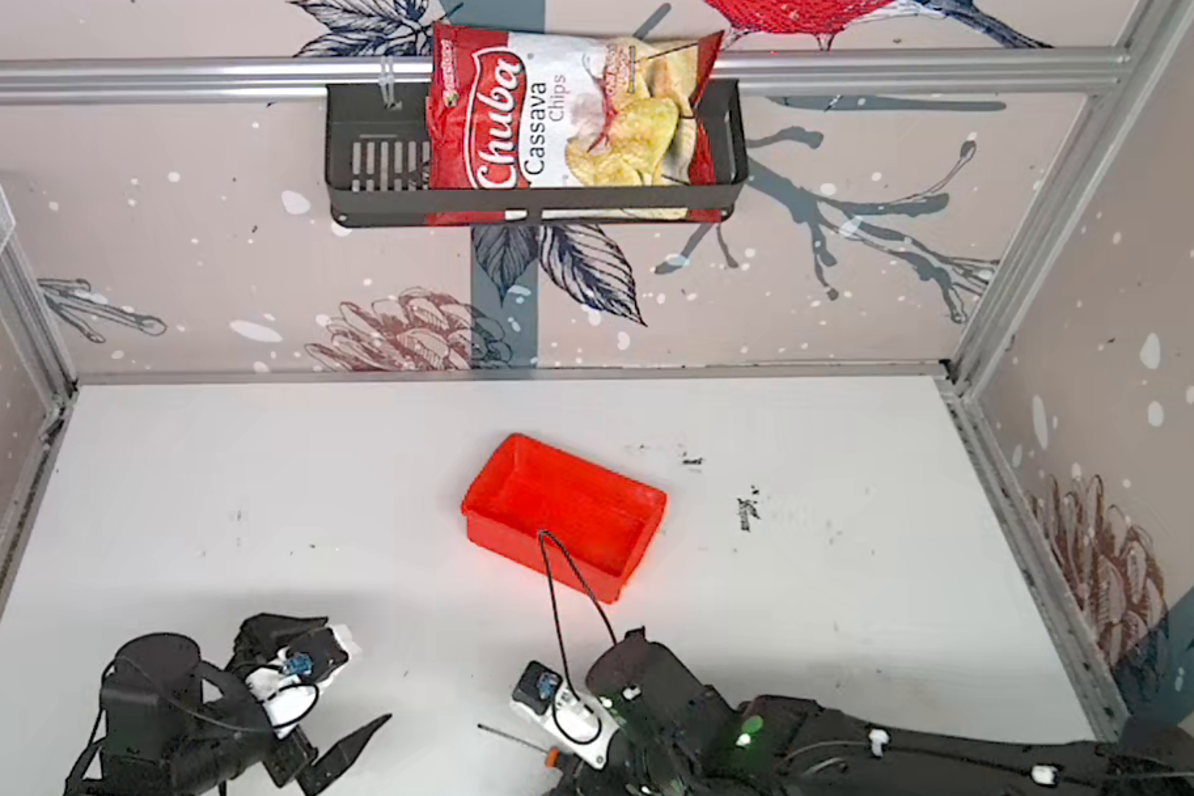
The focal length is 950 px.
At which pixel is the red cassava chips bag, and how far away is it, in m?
(511, 106), 0.890 m
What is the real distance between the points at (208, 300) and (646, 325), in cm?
55.5
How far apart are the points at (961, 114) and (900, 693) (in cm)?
61.2
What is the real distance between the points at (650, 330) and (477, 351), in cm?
22.6
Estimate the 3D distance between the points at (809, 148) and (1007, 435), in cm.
47.8
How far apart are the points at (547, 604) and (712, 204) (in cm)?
43.1
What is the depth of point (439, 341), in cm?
124.3
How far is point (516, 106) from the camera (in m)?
0.891
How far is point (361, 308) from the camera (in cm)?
120.6
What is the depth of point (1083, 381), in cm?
123.6
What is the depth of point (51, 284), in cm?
116.1
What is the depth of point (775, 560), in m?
1.064
